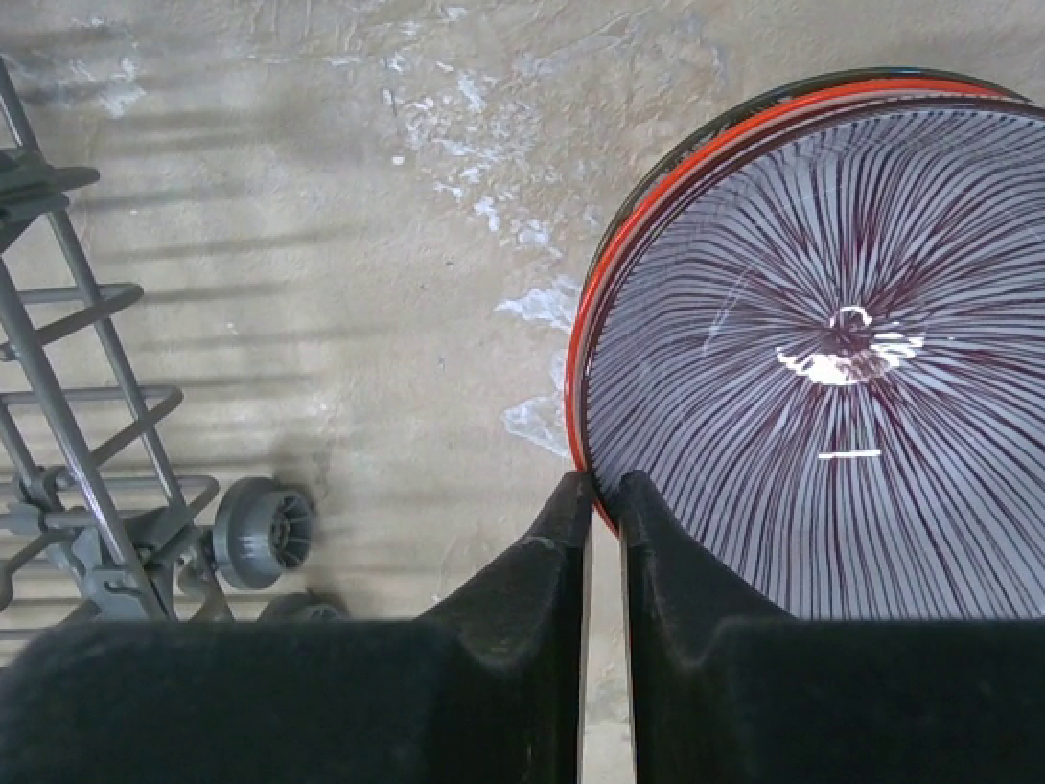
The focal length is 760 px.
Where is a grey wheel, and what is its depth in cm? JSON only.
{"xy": [263, 520], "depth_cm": 23.1}
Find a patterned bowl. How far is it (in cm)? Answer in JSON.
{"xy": [894, 326], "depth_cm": 16.8}
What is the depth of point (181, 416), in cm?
24.8
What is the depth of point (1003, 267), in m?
0.152
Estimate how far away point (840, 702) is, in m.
0.032
